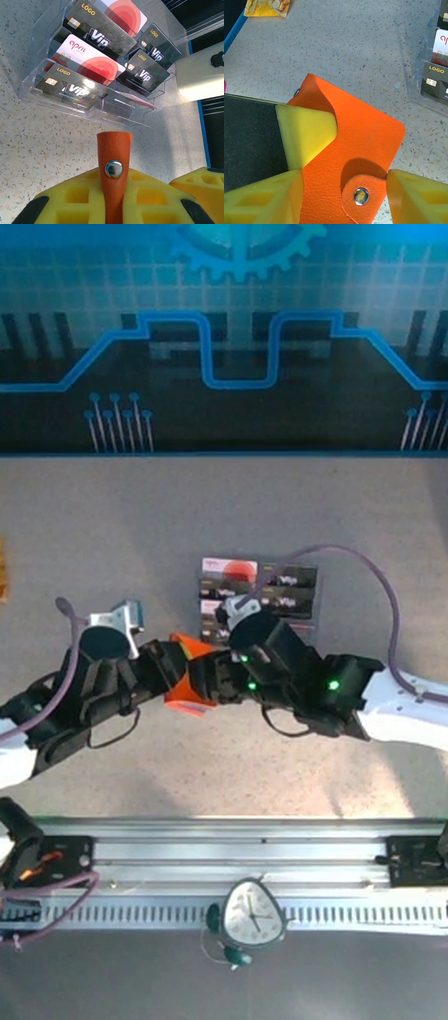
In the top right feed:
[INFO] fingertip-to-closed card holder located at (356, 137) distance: 1.2 inches
